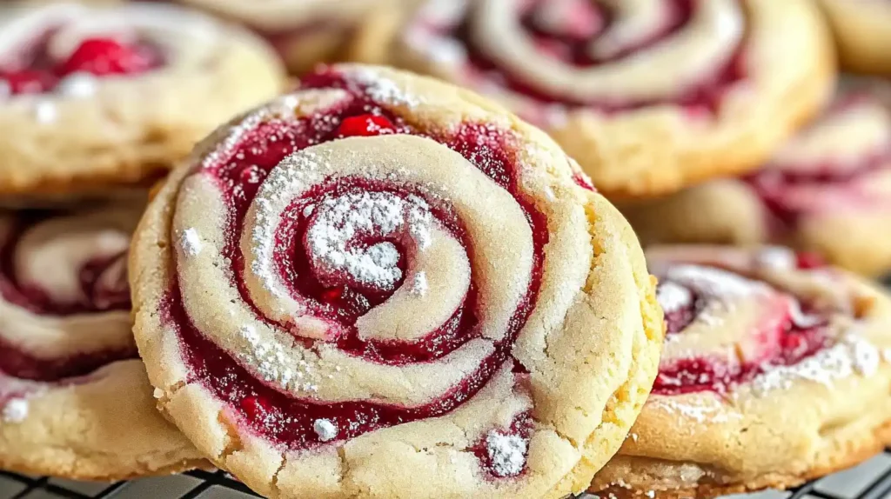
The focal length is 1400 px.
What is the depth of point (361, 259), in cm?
20.1
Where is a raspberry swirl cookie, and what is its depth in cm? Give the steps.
Location: (391, 297)
Edges: (135, 243), (655, 357)
Size in the image = sqrt((655 - 135)**2 + (357 - 243)**2) = 532 px
Physical size ~ 7.6 cm
Depth = focal length * physical size / size in the image = 1400 * 7.6 / 532 = 20.0 cm
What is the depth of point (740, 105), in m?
0.276
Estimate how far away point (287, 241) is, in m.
0.203
